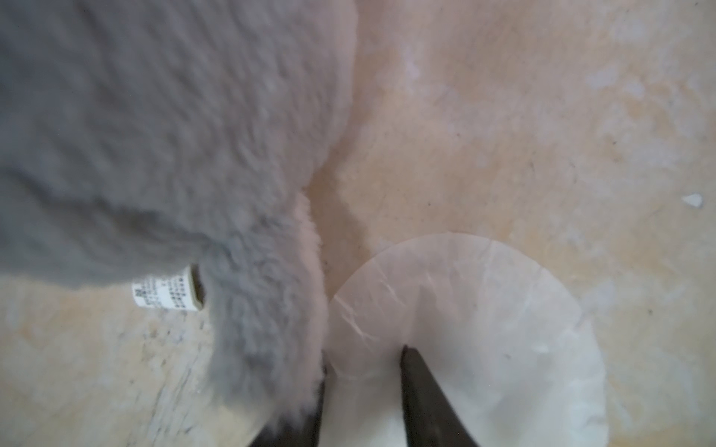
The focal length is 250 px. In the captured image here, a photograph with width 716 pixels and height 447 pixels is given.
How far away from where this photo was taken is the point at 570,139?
0.287 ft

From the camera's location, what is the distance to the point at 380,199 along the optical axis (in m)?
0.089

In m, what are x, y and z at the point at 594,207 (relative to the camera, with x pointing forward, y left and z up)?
(0.087, -0.081, 0.004)

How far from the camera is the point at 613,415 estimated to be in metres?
0.086

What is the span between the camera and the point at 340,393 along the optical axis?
8.6 cm

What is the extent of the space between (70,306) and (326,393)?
99mm

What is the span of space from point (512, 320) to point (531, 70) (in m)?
0.081

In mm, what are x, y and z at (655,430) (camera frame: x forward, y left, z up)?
(86, -101, -68)

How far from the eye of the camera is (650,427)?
0.283 ft

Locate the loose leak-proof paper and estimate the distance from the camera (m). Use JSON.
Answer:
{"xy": [464, 308], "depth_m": 0.086}

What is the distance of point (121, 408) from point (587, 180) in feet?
0.604

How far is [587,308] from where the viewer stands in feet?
0.286

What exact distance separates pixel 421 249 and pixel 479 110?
0.164ft

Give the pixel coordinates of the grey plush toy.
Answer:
(156,136)

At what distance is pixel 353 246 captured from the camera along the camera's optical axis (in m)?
0.089

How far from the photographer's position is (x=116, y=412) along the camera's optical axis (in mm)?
92
